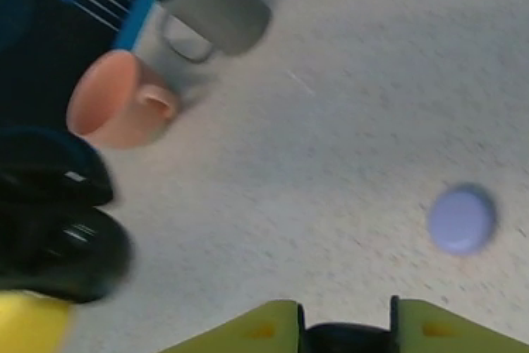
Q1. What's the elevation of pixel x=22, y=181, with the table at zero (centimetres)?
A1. 32.0 cm.

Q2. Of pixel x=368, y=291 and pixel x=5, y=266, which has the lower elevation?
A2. Pixel x=368, y=291.

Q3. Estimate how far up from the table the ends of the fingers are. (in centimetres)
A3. 30.3 cm.

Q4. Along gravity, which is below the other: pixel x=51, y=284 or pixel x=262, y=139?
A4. Pixel x=262, y=139.

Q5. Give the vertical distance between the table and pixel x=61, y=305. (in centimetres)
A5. 29.8 cm.

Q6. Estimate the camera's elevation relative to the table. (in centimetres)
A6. 38.6 cm.

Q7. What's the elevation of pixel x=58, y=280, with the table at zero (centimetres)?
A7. 30.5 cm.

